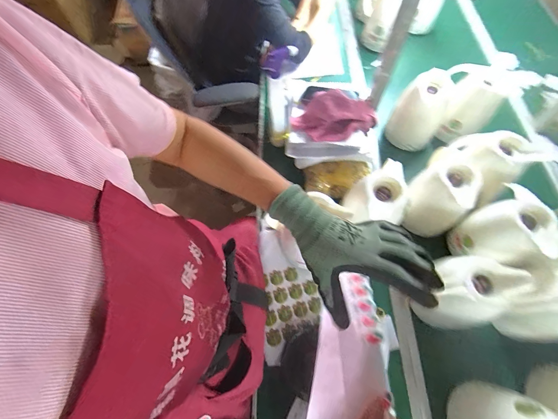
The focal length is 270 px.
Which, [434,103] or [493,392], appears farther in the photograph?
[434,103]

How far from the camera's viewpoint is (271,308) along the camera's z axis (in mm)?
650

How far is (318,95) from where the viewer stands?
0.679 metres

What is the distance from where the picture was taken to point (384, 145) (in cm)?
87.6

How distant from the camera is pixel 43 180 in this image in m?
0.180

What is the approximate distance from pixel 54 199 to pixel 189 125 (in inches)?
8.78

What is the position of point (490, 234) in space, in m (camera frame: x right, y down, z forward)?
(0.455, 0.053, 0.569)

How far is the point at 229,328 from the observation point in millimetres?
422

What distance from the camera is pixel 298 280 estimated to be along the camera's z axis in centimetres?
68.2

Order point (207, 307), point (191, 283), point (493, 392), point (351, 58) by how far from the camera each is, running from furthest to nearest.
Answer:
1. point (351, 58)
2. point (493, 392)
3. point (207, 307)
4. point (191, 283)

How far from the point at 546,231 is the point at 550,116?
56.6 cm

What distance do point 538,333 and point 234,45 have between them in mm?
1254

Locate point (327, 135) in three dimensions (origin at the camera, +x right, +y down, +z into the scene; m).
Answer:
(0.127, -0.191, 0.693)

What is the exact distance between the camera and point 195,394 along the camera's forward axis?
399 millimetres

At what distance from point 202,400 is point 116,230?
1.119ft

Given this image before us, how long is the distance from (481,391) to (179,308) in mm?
623

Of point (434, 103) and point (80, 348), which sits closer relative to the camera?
point (80, 348)

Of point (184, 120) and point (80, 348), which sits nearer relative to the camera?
point (80, 348)

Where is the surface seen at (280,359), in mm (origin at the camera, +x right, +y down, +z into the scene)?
(5, 336, 613)

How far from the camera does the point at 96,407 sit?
0.667 feet

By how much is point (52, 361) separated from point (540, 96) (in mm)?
1451

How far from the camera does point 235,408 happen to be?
49.3 cm

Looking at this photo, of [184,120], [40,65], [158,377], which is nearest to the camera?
[40,65]
